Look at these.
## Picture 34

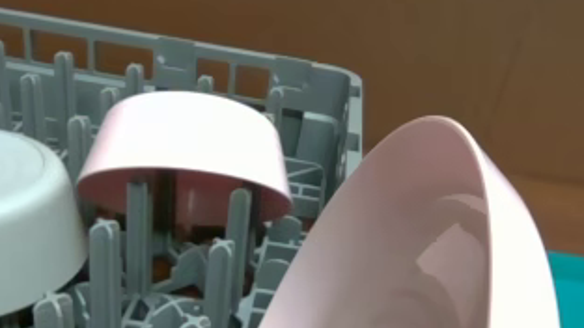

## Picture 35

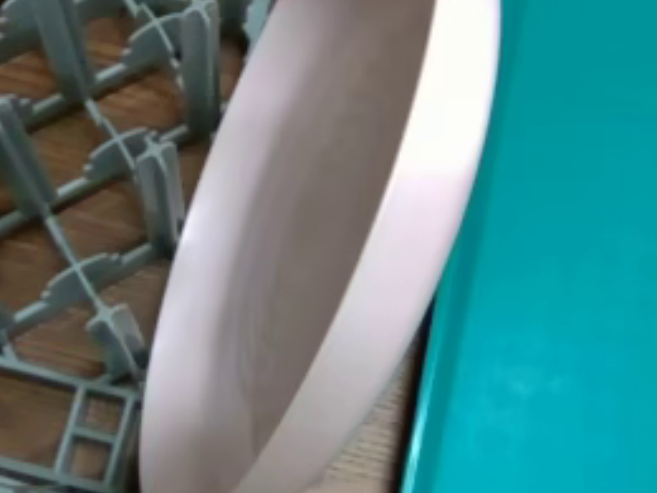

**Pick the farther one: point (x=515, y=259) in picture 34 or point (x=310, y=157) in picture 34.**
Farther: point (x=310, y=157) in picture 34

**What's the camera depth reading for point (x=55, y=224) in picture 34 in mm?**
That's 284 millimeters.

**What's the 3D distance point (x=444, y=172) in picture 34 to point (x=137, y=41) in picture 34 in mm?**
That's roughly 398 millimeters.

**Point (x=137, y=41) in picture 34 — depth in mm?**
The camera is 498 millimeters from point (x=137, y=41) in picture 34.

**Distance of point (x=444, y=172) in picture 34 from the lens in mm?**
It's about 147 millimeters away.

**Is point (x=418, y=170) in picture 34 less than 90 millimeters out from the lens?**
no

